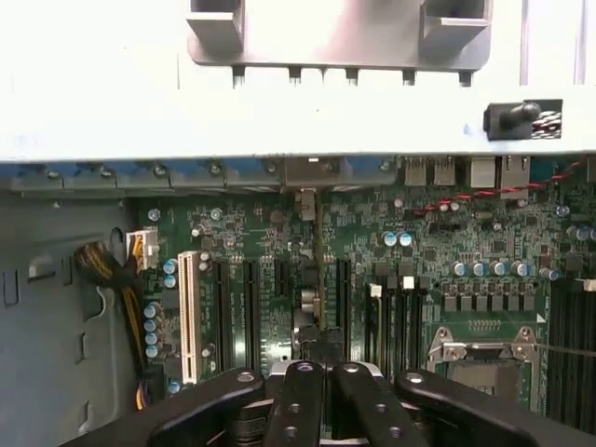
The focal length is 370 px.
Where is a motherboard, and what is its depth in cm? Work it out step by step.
Position in the image: (429, 272)
Endpoints: (145, 283), (553, 286)
Size in the image = √((553 − 145)² + (286 − 283)²) = 408 px
Physical size ≈ 27.4 cm
Distance from the camera = focal length × physical size ÷ size in the image = 370 × 27.4 ÷ 408 = 24.8 cm
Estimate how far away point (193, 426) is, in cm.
8.6
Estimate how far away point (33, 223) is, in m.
0.158
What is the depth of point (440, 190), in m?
0.237
